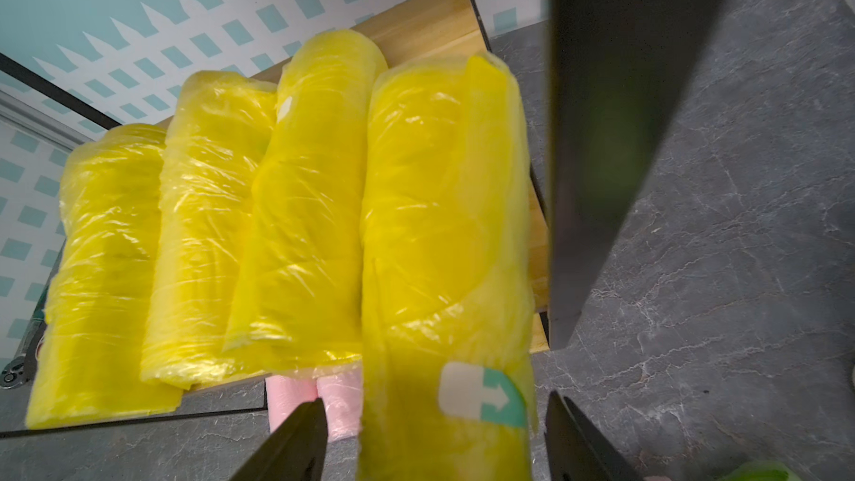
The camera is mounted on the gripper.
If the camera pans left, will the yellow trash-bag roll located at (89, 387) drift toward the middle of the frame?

yes

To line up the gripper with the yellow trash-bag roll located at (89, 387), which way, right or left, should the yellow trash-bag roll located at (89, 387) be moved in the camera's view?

right

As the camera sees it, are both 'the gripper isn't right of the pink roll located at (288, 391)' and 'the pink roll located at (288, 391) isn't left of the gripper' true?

no

